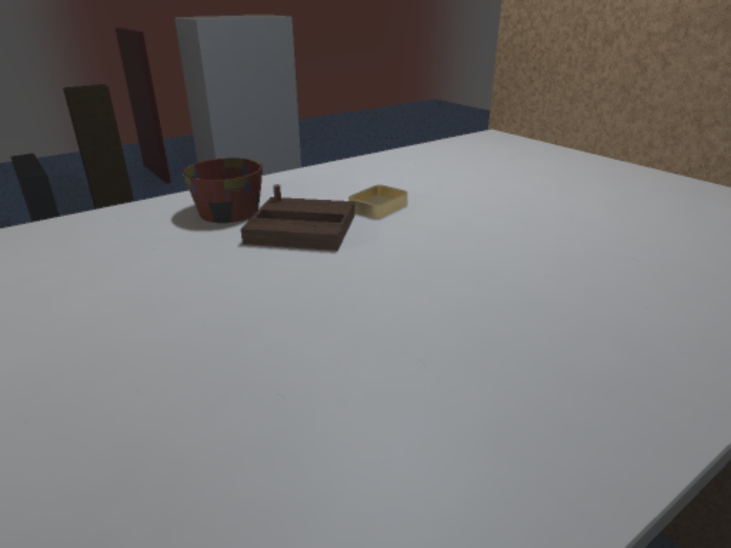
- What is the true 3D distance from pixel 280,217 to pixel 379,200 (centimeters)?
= 18.6
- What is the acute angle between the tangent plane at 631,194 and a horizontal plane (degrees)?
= 0
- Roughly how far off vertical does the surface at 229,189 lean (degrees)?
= 9
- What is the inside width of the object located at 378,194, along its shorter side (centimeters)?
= 5.9
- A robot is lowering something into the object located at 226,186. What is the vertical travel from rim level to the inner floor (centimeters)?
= 7.4
